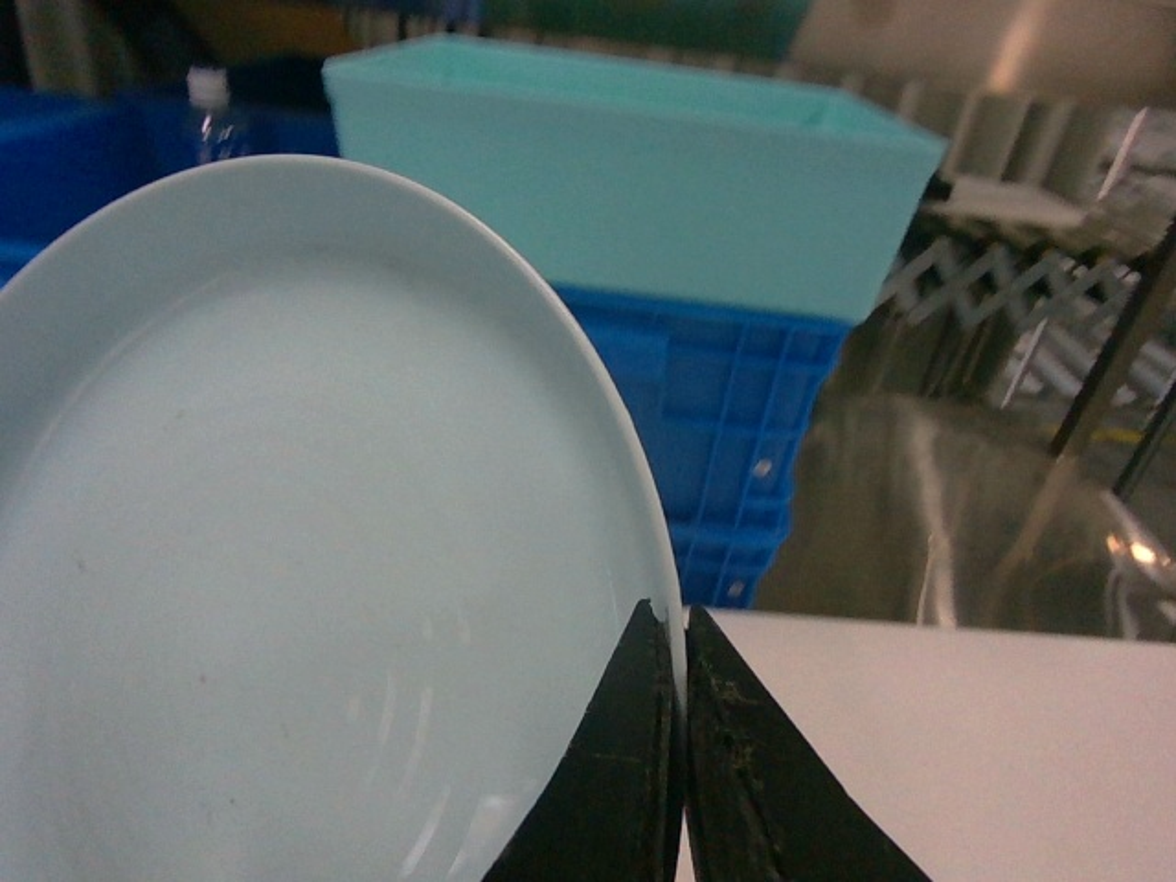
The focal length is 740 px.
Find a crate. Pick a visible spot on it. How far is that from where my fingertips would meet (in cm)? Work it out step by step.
Where the fingertips would meet: pixel (665, 623), depth ≈ 10.1 cm
Crate: pixel (655, 179), depth ≈ 38.5 cm
Forward = object depth - fingertip depth = 38.5 - 10.1 = 28.4 cm
Right of the fingertips ≈ 2.0 cm
Down from the fingertips ≈ -16.8 cm
Straight-line distance = √(forward² + right² + down²) = √(28.4² + 2.0² + (-16.8)²) = 33.1 cm
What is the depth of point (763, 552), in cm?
52.4
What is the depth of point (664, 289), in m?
0.42
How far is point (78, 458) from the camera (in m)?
0.15
